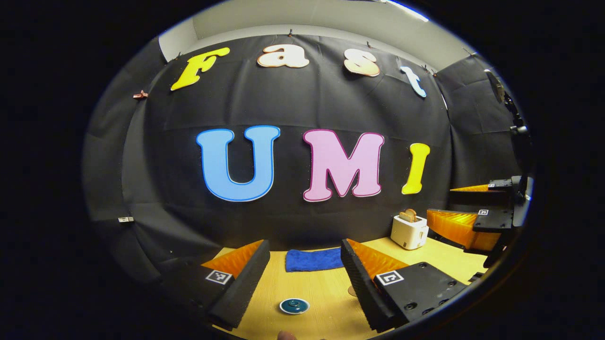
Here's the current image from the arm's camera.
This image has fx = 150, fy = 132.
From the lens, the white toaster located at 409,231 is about 511mm away.
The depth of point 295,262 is 554mm.
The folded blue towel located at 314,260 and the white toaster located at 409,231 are 460mm apart.
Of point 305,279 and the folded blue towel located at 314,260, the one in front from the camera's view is point 305,279.
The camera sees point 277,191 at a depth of 564mm.
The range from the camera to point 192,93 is 467mm.
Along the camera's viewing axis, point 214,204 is 537mm out.
